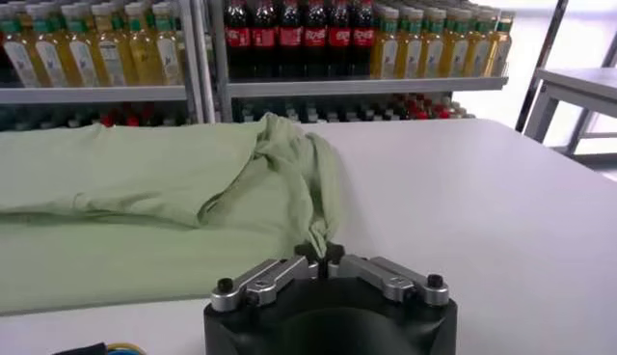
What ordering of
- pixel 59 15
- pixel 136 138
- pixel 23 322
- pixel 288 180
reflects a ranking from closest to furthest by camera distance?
1. pixel 23 322
2. pixel 288 180
3. pixel 136 138
4. pixel 59 15

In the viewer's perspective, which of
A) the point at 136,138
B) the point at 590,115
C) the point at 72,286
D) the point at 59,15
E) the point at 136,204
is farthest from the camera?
the point at 590,115

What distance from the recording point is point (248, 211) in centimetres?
27.0

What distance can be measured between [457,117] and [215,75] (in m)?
0.807

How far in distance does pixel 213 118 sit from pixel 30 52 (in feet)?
1.599

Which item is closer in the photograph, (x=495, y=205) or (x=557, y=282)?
(x=557, y=282)

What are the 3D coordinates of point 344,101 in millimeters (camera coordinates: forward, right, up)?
(1215, 123, 302)

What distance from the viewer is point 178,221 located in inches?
10.10

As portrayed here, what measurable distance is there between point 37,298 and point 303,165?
9.00 inches

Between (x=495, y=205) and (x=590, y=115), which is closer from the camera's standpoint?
(x=495, y=205)

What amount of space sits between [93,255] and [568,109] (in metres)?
2.487

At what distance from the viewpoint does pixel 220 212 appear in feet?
0.884

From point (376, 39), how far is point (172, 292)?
0.914m

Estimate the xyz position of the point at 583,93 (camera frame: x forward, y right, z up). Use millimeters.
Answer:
(757, 649, 211)

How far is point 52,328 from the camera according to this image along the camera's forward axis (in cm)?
17.8

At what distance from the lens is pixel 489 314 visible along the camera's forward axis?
0.633 ft

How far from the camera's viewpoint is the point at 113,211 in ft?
0.842

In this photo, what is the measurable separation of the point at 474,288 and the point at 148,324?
0.203m

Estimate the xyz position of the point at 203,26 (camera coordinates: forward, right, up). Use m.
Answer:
(0.748, -0.255, 0.364)

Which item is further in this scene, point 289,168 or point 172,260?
point 289,168

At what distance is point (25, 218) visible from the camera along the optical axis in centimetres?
25.9

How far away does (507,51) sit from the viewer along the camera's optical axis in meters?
0.992

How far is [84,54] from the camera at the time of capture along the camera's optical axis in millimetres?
823
